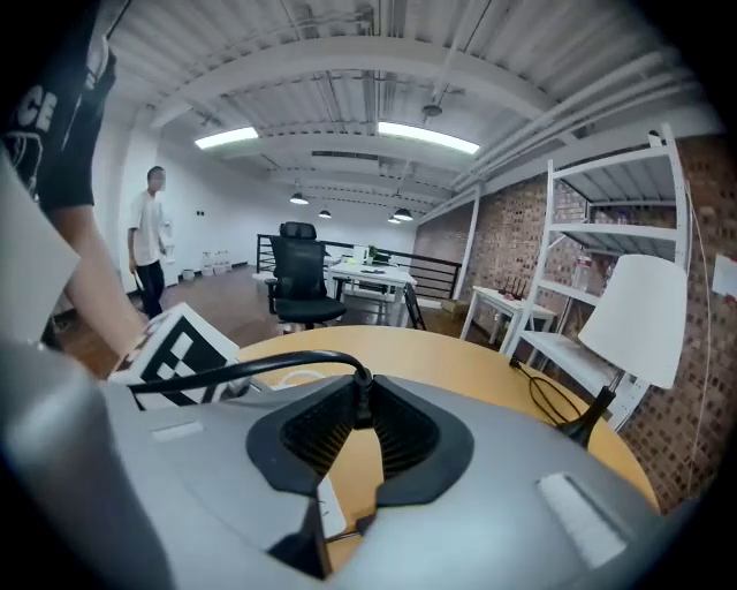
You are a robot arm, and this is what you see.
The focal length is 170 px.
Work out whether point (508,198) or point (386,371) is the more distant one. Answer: point (508,198)
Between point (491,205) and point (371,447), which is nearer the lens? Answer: point (371,447)
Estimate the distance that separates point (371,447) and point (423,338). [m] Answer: 0.40 m
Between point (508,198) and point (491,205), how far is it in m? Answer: 0.44 m
